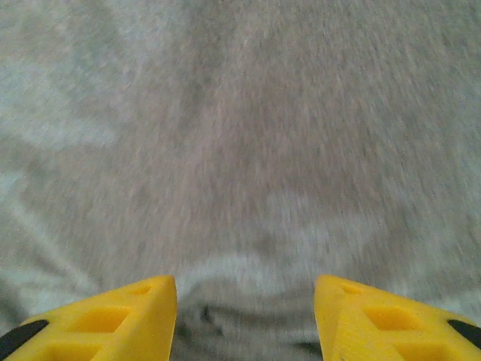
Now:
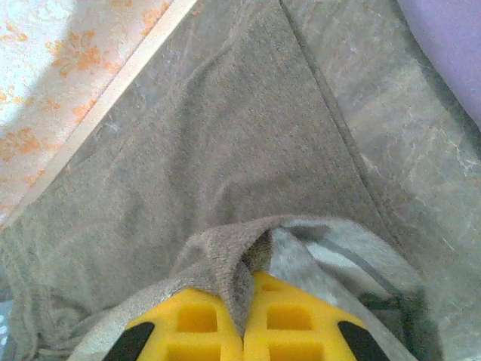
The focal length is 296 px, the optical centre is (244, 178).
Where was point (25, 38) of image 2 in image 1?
out of view
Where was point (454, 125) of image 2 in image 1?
out of view
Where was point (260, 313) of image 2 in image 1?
on the gripper
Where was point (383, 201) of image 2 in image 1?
out of view
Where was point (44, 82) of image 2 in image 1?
out of view
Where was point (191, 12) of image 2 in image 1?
out of view
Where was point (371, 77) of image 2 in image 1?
out of view
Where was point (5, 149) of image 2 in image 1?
out of view
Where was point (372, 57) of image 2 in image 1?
out of view
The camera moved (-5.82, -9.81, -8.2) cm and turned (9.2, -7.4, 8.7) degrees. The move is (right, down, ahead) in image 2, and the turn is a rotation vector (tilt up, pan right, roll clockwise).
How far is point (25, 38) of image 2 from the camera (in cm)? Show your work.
In image 1: out of view, so can't triangulate
Depth by eye ≈ 24.9 cm
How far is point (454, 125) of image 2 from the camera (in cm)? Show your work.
In image 1: out of view, so can't triangulate
Depth by eye ≈ 19.7 cm
